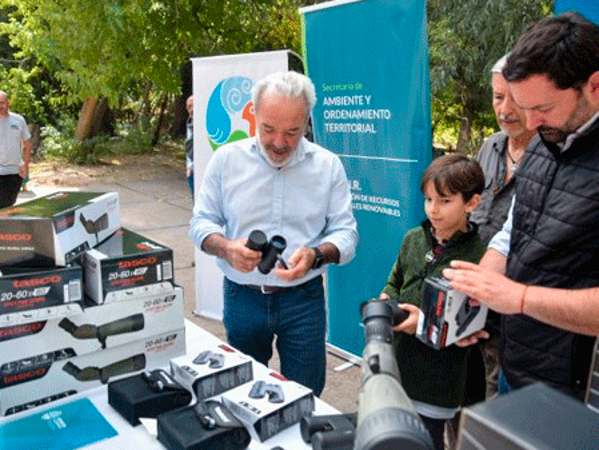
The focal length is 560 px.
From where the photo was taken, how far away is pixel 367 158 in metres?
3.44

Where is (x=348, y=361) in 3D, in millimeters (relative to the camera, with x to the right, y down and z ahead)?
(350, 964, 3934)

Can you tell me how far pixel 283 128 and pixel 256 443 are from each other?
3.57 feet

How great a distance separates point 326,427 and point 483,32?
815 cm

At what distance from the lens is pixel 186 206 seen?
9600 mm

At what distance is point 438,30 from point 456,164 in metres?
8.45

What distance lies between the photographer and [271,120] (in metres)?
2.04

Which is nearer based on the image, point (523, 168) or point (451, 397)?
point (523, 168)

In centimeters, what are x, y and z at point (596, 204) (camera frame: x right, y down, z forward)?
(72, -5, 133)

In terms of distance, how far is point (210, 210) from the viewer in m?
2.32

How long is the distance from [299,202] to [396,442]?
5.64 ft

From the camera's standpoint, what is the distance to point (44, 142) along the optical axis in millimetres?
14321

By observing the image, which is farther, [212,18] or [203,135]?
[212,18]

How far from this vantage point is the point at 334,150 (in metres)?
3.65

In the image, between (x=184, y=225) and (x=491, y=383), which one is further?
(x=184, y=225)

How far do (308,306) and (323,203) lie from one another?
424 mm

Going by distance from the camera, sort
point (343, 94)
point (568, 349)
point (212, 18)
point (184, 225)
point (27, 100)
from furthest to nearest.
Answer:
point (27, 100)
point (212, 18)
point (184, 225)
point (343, 94)
point (568, 349)

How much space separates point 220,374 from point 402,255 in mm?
884

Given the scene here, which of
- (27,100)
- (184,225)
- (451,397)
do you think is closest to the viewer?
(451,397)

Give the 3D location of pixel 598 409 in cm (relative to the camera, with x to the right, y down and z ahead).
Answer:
(34, 21, 62)

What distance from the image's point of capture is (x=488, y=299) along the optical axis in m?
1.39

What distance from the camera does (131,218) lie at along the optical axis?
860cm

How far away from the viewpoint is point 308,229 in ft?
7.40
